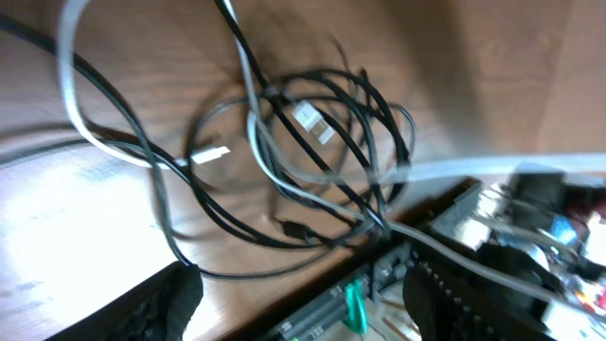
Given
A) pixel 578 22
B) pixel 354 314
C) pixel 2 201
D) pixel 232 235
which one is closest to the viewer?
pixel 2 201

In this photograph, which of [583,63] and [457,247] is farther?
[583,63]

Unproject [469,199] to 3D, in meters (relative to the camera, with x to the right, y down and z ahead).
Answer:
(0.271, 0.047, 0.506)

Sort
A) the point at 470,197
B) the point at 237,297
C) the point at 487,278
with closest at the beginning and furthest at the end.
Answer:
the point at 237,297, the point at 487,278, the point at 470,197

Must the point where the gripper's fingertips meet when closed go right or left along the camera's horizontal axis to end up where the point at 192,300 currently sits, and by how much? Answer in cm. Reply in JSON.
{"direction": "left", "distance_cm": 3.6}

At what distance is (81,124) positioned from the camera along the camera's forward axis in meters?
0.168

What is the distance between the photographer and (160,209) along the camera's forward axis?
0.210 meters

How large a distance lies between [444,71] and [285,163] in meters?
0.260

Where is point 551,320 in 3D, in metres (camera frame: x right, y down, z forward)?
(0.249, 0.151, 0.307)

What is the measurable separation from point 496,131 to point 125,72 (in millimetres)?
600

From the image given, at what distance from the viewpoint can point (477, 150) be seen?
21.06 inches

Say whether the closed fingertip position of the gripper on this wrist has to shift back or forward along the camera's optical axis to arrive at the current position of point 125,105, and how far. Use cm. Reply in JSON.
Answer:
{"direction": "forward", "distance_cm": 8.4}

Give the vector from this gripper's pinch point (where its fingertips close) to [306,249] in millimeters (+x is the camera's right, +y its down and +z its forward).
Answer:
(2, 47, 221)

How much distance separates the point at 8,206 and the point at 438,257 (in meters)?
0.399

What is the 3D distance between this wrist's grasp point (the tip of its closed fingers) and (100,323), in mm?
53

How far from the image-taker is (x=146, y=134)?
0.626ft

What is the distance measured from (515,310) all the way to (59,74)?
41.5 centimetres

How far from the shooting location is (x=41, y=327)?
0.185m

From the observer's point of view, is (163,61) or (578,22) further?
(578,22)

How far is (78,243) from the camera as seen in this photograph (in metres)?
0.184

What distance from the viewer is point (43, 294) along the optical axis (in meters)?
0.180

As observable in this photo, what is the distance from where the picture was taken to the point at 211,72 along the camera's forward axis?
8.09 inches

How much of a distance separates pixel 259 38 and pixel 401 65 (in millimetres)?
177

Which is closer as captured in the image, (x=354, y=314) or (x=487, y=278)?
(x=487, y=278)

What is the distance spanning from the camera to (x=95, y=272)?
0.195 m

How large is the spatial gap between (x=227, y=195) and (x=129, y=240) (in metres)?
0.073

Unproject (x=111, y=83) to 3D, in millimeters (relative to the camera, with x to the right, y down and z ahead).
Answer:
(-109, -49, 171)
